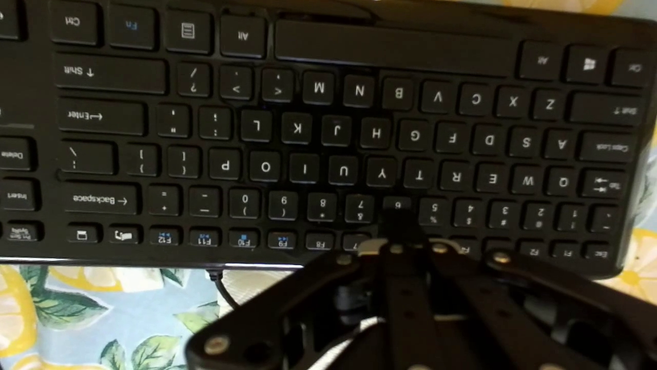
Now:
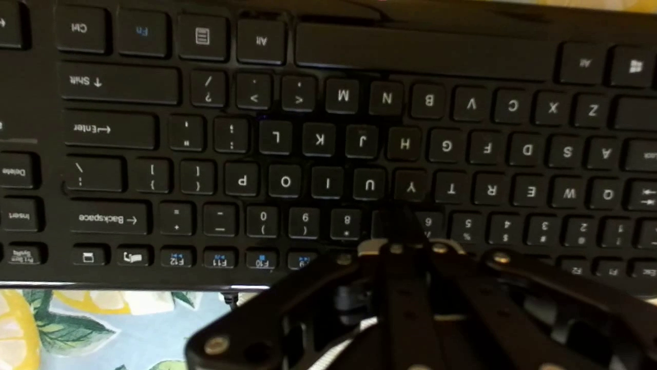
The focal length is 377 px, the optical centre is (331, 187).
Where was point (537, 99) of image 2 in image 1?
[498, 93]
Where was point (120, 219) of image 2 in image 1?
[111, 200]
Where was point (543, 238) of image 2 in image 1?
[503, 222]
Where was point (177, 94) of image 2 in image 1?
[165, 85]
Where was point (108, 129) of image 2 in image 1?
[99, 116]
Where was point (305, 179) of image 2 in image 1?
[283, 164]
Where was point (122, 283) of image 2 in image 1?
[114, 260]
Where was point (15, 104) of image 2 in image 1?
[13, 91]
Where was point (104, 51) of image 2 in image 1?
[96, 43]
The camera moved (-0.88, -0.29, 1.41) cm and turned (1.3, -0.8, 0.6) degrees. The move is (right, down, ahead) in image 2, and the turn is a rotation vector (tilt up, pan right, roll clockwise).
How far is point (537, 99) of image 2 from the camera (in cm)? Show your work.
Match in image 1: (498, 93)
Lens distortion: small
Corrected for the turn = (498, 93) rotated by (-1.3, 0.8, -0.6) degrees = (502, 100)
Parallax in x = 502 - 537 = -35 px
Pixels from centre = 502 - 331 = 171 px
Depth = (focal length * move right - pixels from centre * move ahead) / parallax = (377 * (-0.88) - 171 * 1.41) / (-35) = (-331.76 - 241.11) / (-35) = -572.87 / (-35) = 16.4 cm
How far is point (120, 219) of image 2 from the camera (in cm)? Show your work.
Match in image 1: (111, 200)
Lens distortion: small
Corrected for the turn = (111, 200) rotated by (-1.3, 0.8, -0.6) degrees = (118, 211)
Parallax in y = 211 - 219 = -8 px, too small to triangulate
Depth: about 16.3 cm
